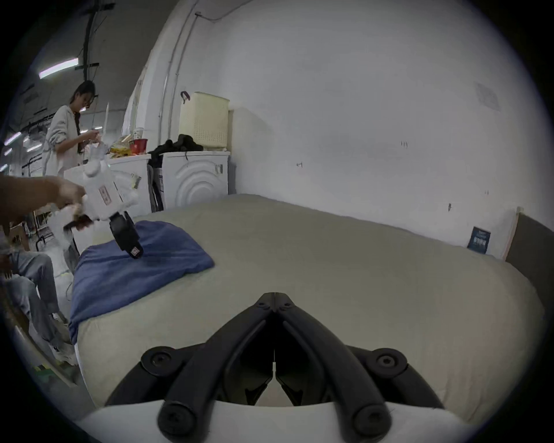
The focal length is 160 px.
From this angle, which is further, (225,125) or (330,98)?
(225,125)

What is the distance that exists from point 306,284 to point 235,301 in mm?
151

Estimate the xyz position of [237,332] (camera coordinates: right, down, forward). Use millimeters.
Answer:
(-18, 52, 64)

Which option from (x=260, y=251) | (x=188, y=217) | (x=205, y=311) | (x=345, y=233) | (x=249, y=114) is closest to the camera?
(x=205, y=311)

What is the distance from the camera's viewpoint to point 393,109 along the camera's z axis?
0.607m

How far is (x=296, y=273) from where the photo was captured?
1.204 feet

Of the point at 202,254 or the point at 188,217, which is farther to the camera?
the point at 188,217

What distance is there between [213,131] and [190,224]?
2.958 ft

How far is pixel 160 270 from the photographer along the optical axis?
30.8 centimetres

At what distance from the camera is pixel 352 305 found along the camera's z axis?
0.885ft

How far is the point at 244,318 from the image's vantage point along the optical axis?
3.00 inches

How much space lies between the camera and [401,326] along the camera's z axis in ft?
0.654

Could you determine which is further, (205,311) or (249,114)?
(249,114)

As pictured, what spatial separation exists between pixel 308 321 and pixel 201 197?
120.7cm

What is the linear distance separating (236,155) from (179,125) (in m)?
0.567

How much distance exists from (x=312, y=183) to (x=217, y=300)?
912 millimetres

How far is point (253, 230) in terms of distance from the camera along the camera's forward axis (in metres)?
0.600

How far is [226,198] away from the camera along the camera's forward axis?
108.1cm

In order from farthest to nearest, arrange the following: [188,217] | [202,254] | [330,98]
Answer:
[330,98] → [188,217] → [202,254]

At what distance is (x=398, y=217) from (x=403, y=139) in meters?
0.438

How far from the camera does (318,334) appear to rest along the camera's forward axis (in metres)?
0.062

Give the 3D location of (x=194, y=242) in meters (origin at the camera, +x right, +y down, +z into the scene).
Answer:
(-0.249, 0.063, 0.454)

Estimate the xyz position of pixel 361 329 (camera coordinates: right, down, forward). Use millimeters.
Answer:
(142, 182, 214)
